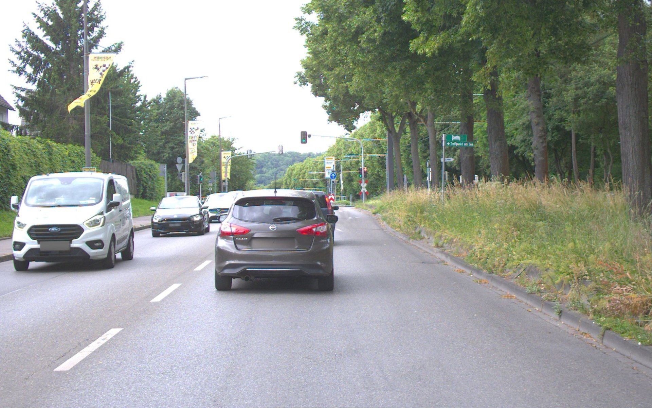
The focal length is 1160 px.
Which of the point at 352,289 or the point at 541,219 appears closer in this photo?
the point at 352,289

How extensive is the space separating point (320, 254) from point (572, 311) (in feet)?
13.8

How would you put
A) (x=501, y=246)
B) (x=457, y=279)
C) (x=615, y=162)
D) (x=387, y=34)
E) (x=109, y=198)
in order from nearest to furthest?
(x=457, y=279) → (x=501, y=246) → (x=109, y=198) → (x=387, y=34) → (x=615, y=162)

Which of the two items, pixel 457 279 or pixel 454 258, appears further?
pixel 454 258

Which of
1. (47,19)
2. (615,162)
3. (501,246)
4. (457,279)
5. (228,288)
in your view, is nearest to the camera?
(228,288)

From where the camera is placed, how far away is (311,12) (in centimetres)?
3817

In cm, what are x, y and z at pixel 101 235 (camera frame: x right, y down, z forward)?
(-444, 71, 2327)

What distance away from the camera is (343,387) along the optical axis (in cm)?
903

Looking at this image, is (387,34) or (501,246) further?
(387,34)

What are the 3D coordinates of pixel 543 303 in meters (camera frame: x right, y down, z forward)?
(2.88, 1.35, 15.27)

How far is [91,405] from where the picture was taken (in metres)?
8.23

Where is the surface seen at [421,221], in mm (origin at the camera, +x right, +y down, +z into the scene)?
(3110, 680, 36929)

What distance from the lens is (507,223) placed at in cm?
2329

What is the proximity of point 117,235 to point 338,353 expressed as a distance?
1335 centimetres

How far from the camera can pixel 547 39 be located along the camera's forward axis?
25.0m

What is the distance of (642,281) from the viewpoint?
11909 millimetres

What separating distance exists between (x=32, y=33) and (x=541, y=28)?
183 feet

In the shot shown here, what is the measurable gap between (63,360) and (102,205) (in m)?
13.5

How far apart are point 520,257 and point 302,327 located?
25.1 ft

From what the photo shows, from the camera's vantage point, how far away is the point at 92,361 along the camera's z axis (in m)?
10.3

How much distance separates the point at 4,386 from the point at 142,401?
1.31m

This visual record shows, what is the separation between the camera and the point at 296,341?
11.7 meters

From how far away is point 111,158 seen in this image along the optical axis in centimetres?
6636
